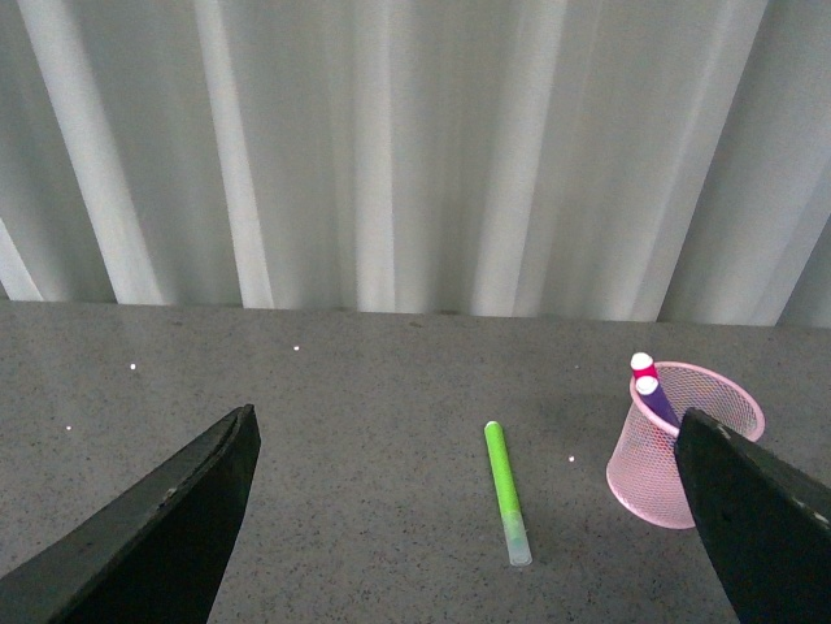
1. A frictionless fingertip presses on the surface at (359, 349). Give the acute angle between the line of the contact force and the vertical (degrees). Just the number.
0
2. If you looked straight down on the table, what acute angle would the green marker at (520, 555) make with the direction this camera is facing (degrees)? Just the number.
4
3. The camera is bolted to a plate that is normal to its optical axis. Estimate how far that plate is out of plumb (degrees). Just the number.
31
